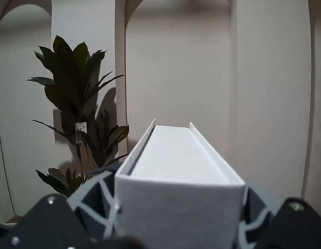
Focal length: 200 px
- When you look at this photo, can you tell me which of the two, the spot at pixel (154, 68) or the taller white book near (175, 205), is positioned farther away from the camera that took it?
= spot at pixel (154, 68)
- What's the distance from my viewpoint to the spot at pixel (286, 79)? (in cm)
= 113.4
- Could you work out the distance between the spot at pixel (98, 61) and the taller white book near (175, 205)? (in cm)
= 112.7
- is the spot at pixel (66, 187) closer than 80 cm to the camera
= no
